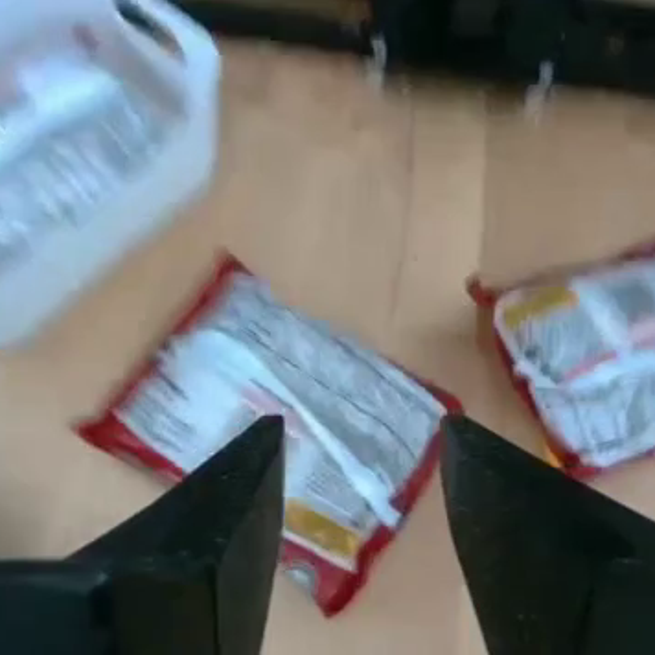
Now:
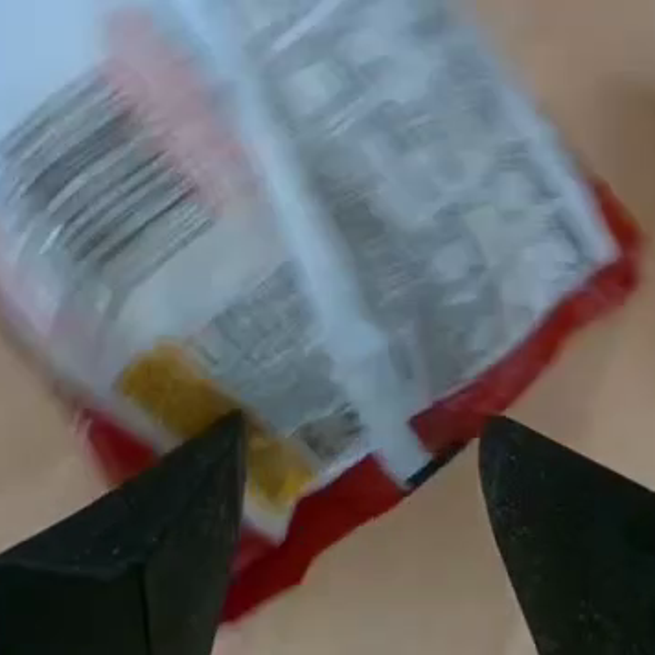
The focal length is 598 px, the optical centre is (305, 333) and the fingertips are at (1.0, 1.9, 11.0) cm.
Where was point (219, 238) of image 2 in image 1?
[299, 452]
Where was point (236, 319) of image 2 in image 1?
[312, 481]
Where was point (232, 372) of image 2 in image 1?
[312, 509]
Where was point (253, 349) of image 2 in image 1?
[322, 491]
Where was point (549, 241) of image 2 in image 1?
[416, 414]
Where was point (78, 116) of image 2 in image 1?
[237, 424]
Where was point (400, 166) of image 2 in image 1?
[350, 407]
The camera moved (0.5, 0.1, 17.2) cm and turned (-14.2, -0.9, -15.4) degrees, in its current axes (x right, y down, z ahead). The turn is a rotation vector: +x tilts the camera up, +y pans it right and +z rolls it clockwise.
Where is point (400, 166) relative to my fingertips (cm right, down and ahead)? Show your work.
In image 1: (350, 407)
Lens distortion: small
With the camera's turn undone = (350, 407) rotated by (14.2, 0.9, 15.4) degrees = (358, 270)
Shift in y = 270 − 166 = 104 px
Pixels from centre = 270 − 333 = -63 px
Depth = (focal length × move down − pixels from centre × move ahead) / shift = (598 × 0.1 − (-63) × 17.2) / 104 = (59.8 − (-1083.6)) / 104 = 1143.4 / 104 = 11.0 cm
Right of the camera = (x − centre x) × depth / focal length = (400 − 305) × 11.0 / 598 = 1.7 cm
Down from the camera = (y − centre y) × depth / focal length = (166 − 333) × 11.0 / 598 = -3.1 cm
From the fingertips = (right, down, depth) − fingertips = (1.7, -3.1, 11.0) − (1.0, 1.9, 11.0) = (0.7, -5.0, 0.0) cm
Between the fingers? no
